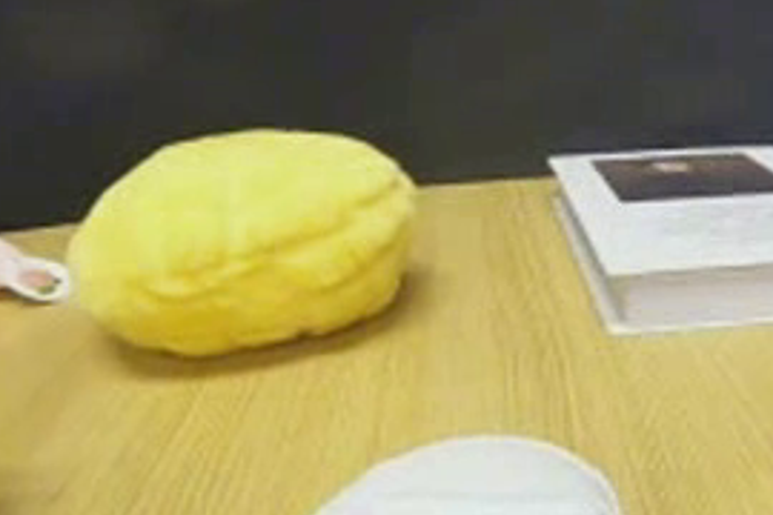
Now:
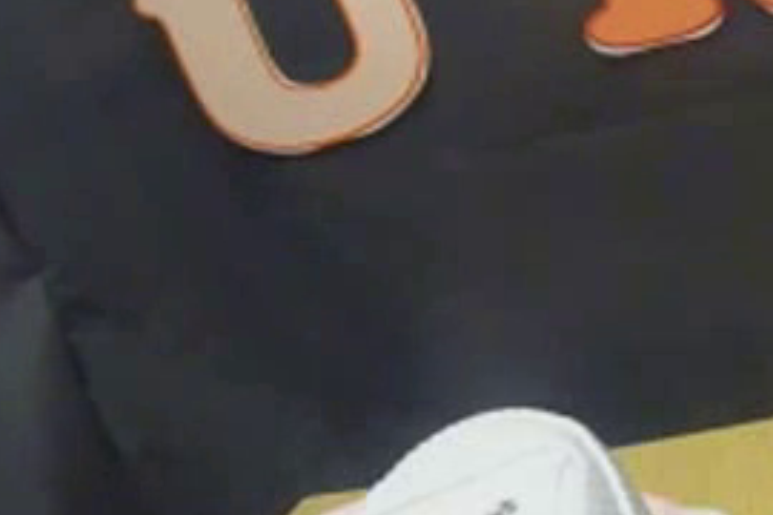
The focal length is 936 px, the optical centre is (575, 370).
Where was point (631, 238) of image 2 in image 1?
[127, 40]
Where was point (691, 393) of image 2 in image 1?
hidden
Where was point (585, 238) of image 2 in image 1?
[88, 37]
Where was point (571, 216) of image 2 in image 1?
[80, 14]
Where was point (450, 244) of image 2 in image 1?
out of view
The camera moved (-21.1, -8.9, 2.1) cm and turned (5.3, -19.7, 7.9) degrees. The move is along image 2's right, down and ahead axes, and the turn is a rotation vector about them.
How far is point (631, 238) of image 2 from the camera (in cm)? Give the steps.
Same point in image 1: (127, 40)
Lens distortion: too large to triangulate
Depth by eye ≈ 80.7 cm
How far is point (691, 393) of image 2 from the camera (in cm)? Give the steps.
Same point in image 1: hidden, so can't triangulate
Depth by eye ≈ 84.9 cm
